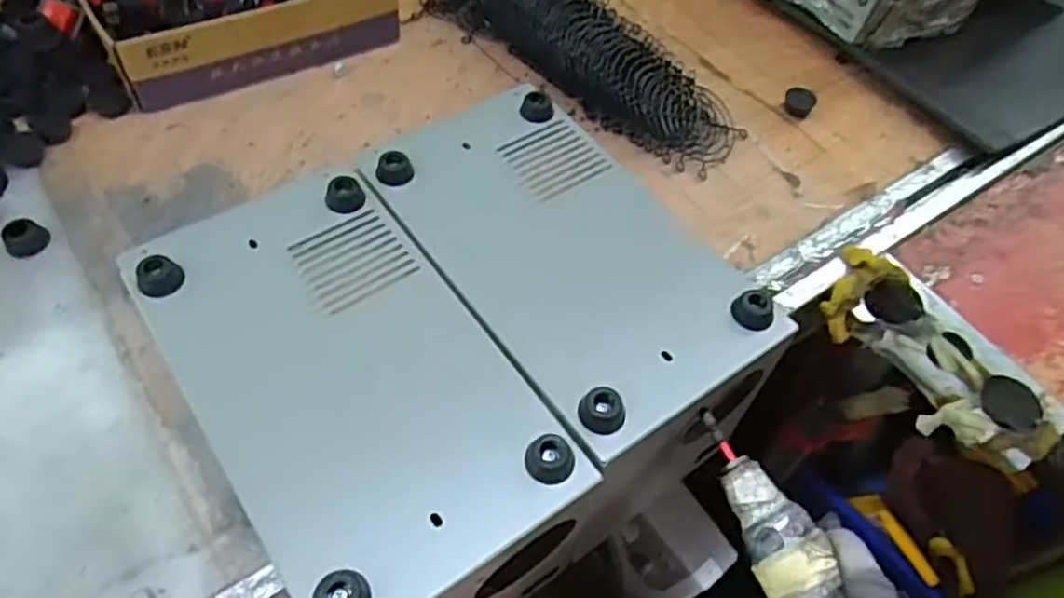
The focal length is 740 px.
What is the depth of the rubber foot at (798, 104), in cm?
58.2
